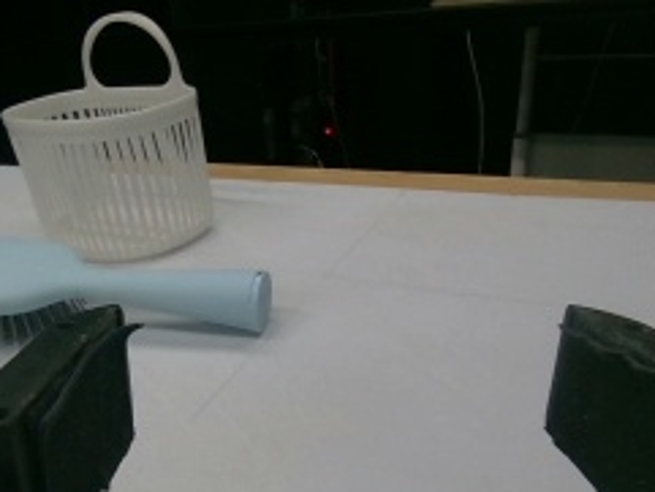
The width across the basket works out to 12 cm.
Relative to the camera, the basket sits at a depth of 34 cm.
